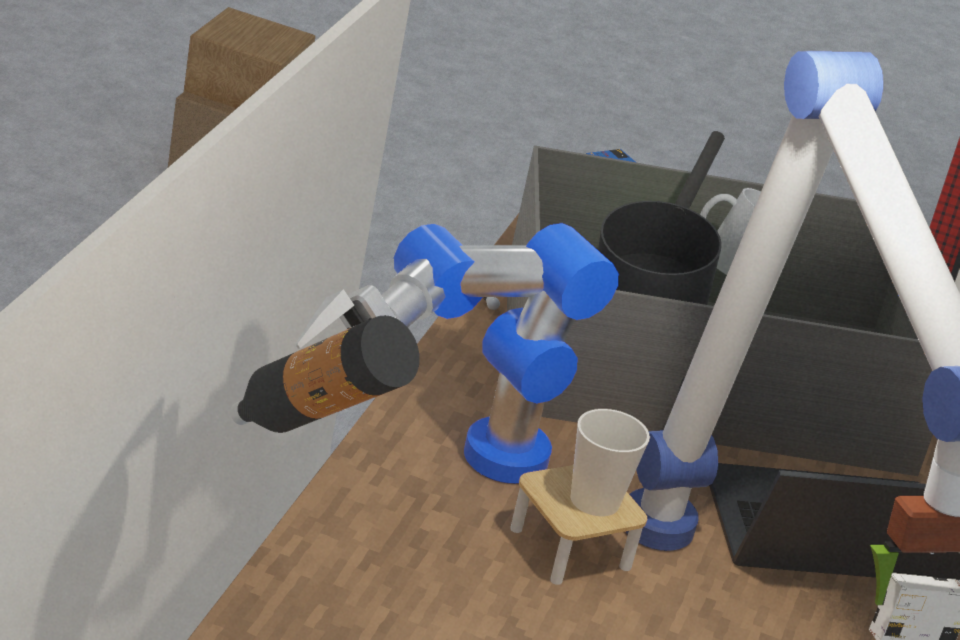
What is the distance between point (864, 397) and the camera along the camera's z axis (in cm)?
302.1

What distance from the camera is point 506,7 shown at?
6.509 m

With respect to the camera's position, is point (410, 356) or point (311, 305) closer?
point (410, 356)

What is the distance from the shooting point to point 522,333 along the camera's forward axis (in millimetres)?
2815

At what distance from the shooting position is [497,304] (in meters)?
3.256

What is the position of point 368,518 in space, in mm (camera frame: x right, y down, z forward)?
(-143, 255, 2773)

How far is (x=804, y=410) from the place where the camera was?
3034mm

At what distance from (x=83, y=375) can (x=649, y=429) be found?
840 millimetres

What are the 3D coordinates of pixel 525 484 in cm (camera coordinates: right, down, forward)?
(5.8, 21.0, 275.8)

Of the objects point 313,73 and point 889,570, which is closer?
point 889,570

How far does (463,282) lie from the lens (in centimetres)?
280.9

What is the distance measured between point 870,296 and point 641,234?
48.6cm

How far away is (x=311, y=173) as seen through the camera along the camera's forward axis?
326.2cm

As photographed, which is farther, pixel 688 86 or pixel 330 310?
pixel 688 86

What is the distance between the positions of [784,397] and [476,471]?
0.458 meters

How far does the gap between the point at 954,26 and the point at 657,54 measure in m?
1.211

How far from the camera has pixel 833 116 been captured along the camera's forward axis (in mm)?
2372
